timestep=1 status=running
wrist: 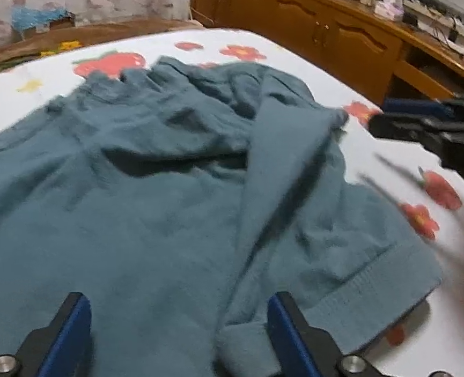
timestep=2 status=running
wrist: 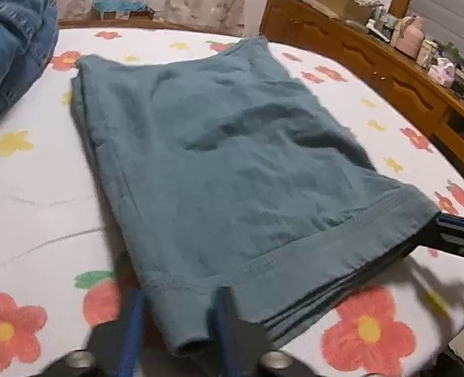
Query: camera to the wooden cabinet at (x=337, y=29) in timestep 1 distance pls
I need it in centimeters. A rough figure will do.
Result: 128
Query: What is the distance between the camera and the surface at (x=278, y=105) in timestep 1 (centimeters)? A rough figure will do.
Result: 24
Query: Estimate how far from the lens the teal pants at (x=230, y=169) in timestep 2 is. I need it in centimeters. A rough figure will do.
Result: 20
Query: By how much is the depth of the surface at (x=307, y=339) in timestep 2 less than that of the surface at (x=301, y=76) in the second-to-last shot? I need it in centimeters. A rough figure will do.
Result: 21
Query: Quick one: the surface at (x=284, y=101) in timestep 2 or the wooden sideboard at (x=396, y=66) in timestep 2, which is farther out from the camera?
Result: wooden sideboard at (x=396, y=66) in timestep 2
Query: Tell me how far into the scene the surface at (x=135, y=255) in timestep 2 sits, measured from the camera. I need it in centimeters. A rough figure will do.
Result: 13
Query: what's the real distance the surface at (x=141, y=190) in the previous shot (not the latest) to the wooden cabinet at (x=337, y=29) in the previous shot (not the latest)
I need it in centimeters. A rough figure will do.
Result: 140
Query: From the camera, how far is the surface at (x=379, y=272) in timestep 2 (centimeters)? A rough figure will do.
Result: 19
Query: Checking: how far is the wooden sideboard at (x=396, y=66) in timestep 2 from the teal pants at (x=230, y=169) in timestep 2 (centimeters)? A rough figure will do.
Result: 150
